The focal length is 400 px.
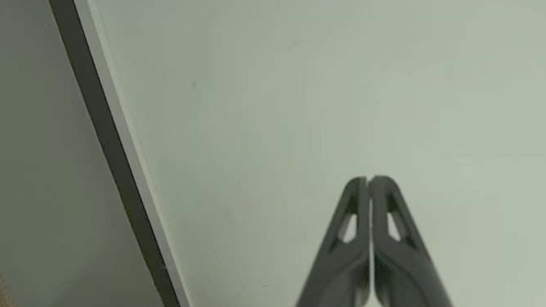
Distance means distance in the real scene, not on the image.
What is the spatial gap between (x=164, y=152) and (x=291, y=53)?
314mm

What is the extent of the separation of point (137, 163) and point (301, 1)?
1.425 feet

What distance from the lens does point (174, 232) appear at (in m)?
0.90

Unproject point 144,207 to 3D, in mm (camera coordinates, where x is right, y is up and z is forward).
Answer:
(-248, -108, 865)

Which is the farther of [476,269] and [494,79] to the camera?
[476,269]

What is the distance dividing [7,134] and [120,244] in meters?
0.33

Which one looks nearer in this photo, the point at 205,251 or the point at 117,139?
the point at 117,139

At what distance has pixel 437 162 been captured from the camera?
0.68 meters

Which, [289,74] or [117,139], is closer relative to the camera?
[289,74]

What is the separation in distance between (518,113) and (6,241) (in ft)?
2.60

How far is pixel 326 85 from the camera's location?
25.89 inches

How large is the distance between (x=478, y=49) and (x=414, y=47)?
99mm

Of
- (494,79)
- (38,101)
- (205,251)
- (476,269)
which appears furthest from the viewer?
(205,251)

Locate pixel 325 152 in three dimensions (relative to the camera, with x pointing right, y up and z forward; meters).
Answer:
(0.095, 0.002, 0.722)

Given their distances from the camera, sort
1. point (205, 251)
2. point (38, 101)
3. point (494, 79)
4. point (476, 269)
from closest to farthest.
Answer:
point (494, 79), point (38, 101), point (476, 269), point (205, 251)

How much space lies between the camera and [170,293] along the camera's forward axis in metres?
1.00

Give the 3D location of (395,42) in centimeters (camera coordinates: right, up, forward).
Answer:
(18.8, 17.2, 59.5)

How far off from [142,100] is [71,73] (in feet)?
0.38

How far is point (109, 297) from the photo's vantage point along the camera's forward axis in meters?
0.85

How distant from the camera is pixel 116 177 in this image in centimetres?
84.9

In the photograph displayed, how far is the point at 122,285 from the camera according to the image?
89.0 centimetres

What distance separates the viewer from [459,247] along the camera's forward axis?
0.77 m

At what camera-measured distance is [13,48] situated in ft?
2.10
